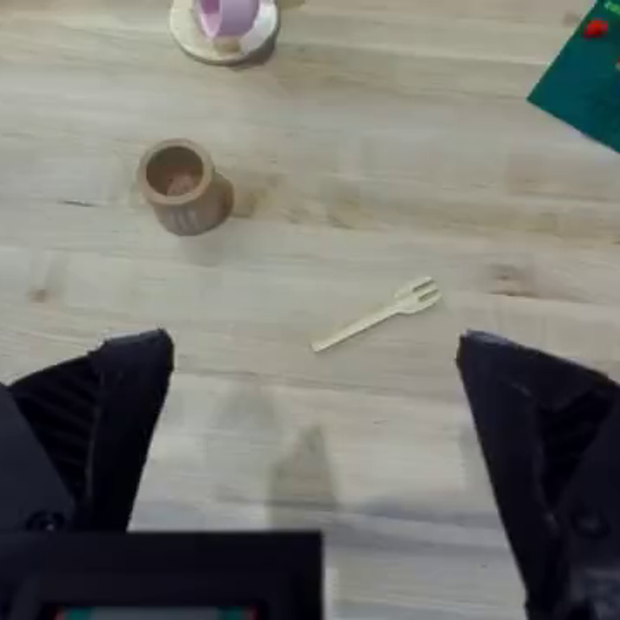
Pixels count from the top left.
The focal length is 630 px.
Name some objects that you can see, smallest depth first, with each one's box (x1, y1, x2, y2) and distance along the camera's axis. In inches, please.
1. wooden fork: [312, 277, 441, 353]; 19.7 in
2. brown wooden cup: [138, 140, 232, 236]; 20.0 in
3. round wooden coaster: [169, 0, 279, 65]; 22.8 in

